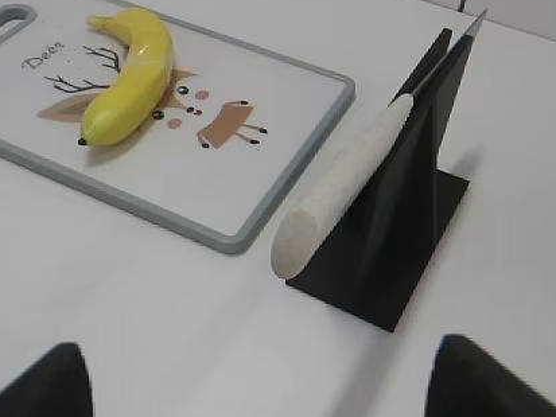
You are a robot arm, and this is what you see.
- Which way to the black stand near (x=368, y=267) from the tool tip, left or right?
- Right
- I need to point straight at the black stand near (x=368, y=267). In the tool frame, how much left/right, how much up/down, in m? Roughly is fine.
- 0.07 m right, 0.11 m down
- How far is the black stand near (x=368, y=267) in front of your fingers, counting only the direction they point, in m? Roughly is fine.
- 0.28 m
